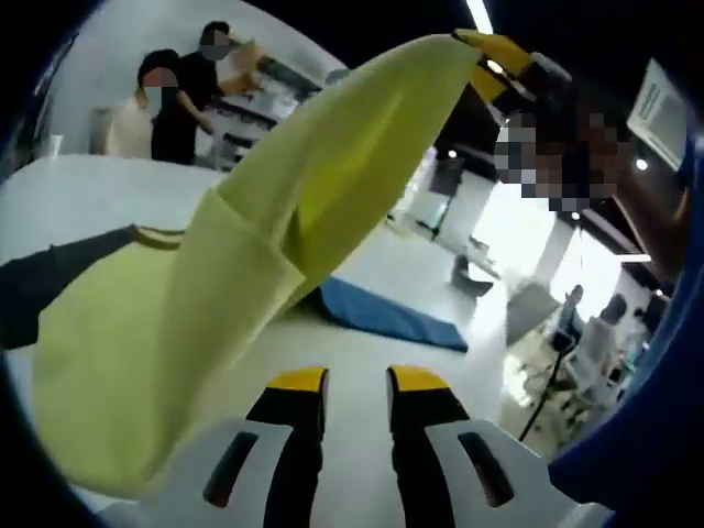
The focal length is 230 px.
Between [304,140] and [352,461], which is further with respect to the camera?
[352,461]

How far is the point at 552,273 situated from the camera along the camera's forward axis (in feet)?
12.29

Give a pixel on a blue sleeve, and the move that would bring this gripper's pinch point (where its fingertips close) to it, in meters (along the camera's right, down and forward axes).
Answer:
[384, 314], offset (0.042, 0.023, 0.217)

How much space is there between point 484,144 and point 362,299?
536.9cm

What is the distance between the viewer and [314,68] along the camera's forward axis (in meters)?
2.29

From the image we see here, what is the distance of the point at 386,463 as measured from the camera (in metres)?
0.12

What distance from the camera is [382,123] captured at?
0.282 ft

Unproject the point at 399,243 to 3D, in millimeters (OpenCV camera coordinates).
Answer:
(188, -93, 1026)

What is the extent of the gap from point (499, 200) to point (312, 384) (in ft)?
18.98

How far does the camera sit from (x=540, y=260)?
395.0 centimetres

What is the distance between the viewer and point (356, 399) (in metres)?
0.18

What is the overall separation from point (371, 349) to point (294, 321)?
92mm

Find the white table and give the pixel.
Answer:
[99,193]

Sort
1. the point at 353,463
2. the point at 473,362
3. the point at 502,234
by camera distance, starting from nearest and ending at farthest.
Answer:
the point at 353,463 < the point at 473,362 < the point at 502,234

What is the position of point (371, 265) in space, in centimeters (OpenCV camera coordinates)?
(3.1, 0.2, 53.8)

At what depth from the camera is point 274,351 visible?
0.606ft

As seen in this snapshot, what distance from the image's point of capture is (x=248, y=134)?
2253 millimetres

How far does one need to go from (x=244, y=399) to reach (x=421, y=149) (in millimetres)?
185

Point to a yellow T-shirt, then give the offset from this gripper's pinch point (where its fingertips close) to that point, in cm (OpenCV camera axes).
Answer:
(220, 296), offset (-4.9, -3.8, -4.8)

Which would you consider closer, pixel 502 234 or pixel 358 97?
pixel 358 97

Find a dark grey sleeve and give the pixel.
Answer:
[44,286]
